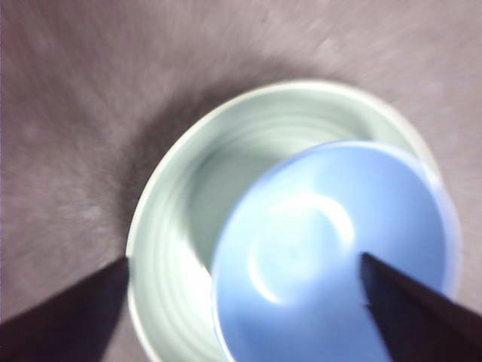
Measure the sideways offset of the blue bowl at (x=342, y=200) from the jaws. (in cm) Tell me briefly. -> 6.1 cm to the right, roughly.
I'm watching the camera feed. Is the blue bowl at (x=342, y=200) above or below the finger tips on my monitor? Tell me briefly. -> The blue bowl at (x=342, y=200) appears above the finger tips in the shot.
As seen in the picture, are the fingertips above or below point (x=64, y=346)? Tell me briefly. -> The fingertips appear above point (x=64, y=346) in the picture.
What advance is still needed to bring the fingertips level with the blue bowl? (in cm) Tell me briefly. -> Around 9.8 cm forward.
